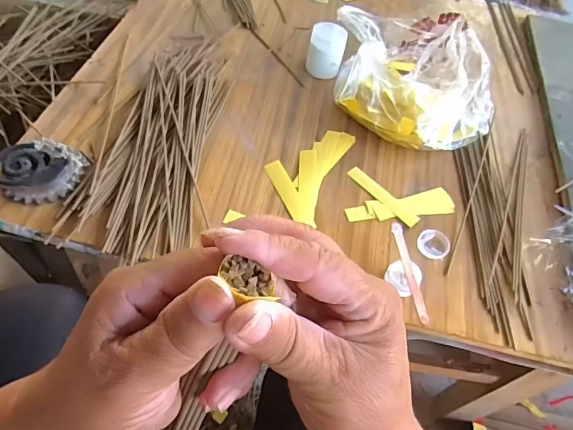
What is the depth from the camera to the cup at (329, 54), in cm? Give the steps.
Opposite edges: (332, 22), (319, 79)
Physical size across the line of sight ≈ 9.2 cm
Apparent size = √((332 − 319)² + (79 − 22)²) = 58 px
Focal length ≈ 420 px
Depth = focal length × physical size / apparent size = 420 × 9.2 / 58 = 66.6 cm
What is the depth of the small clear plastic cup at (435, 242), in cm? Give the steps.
Opposite edges: (416, 244), (450, 244)
Physical size across the line of sight ≈ 4.1 cm
Apparent size = 450 − 416 = 34 px
Depth = focal length × physical size / apparent size = 420 × 4.1 / 34 = 50.6 cm
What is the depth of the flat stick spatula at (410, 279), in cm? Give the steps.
Opposite edges: (394, 221), (425, 325)
Physical size across the line of sight ≈ 11.9 cm
Apparent size = √((425 − 394)² + (325 − 221)²) = 109 px
Depth = focal length × physical size / apparent size = 420 × 11.9 / 109 = 45.9 cm
